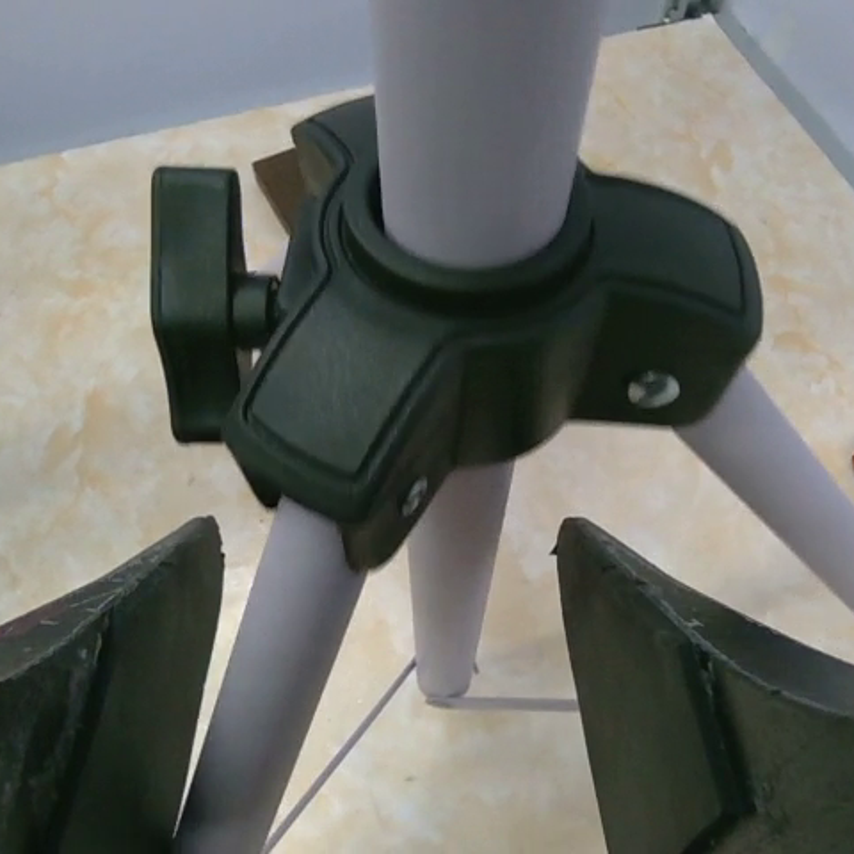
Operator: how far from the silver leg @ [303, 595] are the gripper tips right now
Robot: ~6.0 centimetres.
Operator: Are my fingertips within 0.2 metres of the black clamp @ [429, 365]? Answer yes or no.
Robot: Yes.
